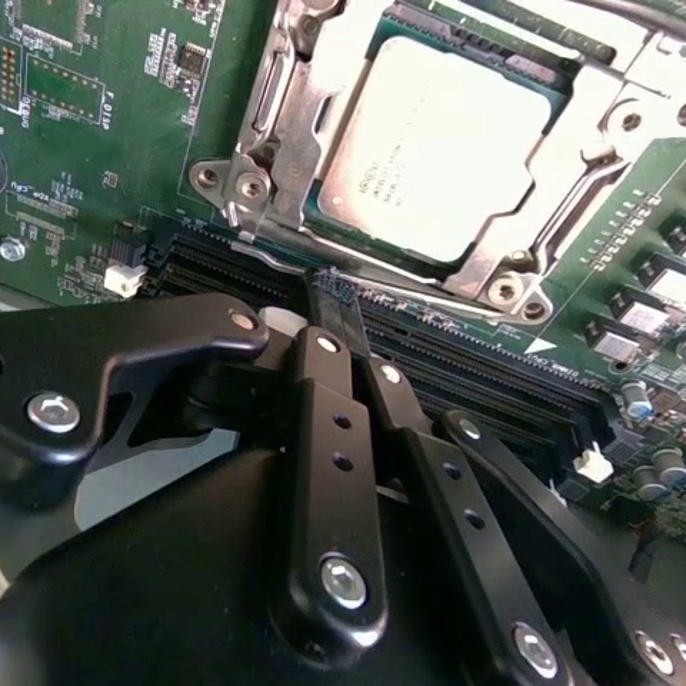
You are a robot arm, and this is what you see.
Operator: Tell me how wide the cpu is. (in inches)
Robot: 1.7
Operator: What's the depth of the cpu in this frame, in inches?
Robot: 4.8
